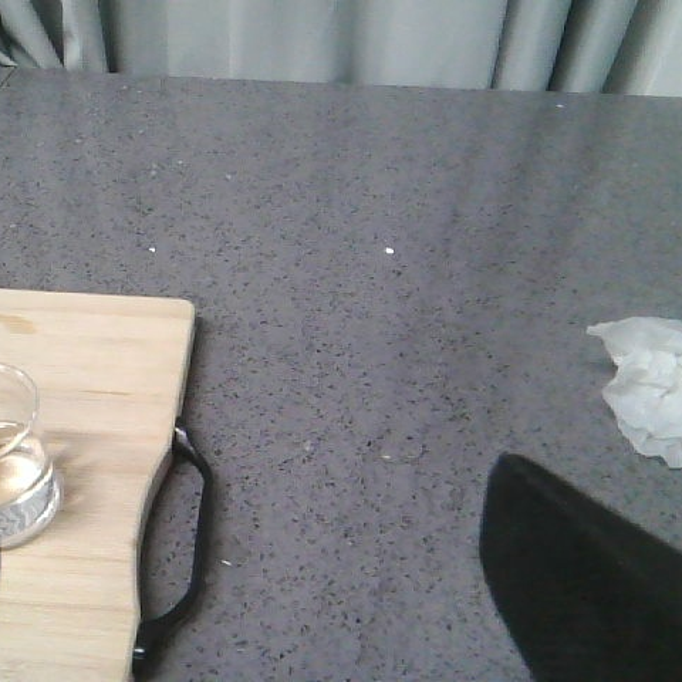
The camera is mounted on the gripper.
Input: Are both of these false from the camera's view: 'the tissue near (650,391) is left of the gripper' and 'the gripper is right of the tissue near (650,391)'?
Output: yes
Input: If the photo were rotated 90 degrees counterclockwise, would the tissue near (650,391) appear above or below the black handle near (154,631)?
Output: above
